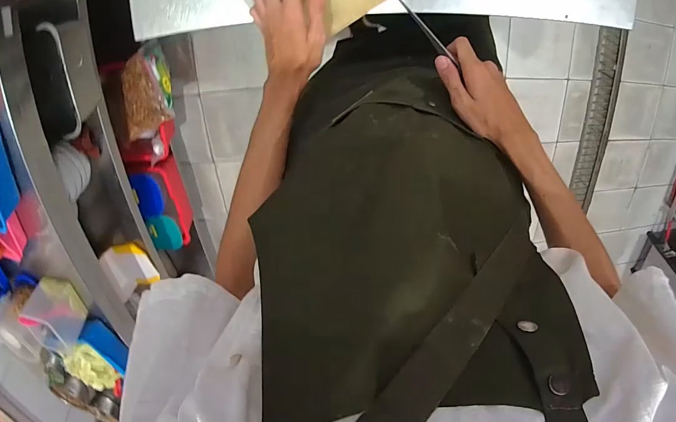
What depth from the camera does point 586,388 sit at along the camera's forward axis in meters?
0.183

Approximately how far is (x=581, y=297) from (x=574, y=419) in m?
0.110

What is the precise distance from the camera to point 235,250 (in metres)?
0.418

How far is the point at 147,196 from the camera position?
1.321 metres

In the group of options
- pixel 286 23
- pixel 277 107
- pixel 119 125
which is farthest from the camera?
pixel 119 125

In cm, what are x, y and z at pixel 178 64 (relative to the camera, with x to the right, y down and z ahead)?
(-63.3, -53.4, 132.0)

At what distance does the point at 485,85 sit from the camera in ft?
1.334

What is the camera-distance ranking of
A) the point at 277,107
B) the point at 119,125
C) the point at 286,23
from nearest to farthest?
the point at 286,23 → the point at 277,107 → the point at 119,125

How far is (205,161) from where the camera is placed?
1.582 meters

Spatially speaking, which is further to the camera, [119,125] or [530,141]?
[119,125]

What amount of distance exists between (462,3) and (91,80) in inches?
35.56

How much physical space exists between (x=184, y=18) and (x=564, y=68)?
1468mm

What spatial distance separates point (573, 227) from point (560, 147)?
4.678 feet

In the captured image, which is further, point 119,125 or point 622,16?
point 119,125

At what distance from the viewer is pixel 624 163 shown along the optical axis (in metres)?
1.580

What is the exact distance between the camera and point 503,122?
40.9cm

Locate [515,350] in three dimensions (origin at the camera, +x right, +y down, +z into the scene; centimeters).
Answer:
(10.7, 9.1, 21.2)

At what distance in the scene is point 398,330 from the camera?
0.687ft

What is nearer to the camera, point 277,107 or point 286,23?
point 286,23

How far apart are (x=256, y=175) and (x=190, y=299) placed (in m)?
0.173

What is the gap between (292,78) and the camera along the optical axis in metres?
0.442

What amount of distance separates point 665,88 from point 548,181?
1.712 metres

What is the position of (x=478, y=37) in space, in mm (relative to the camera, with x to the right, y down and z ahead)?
(276, -347, 679)
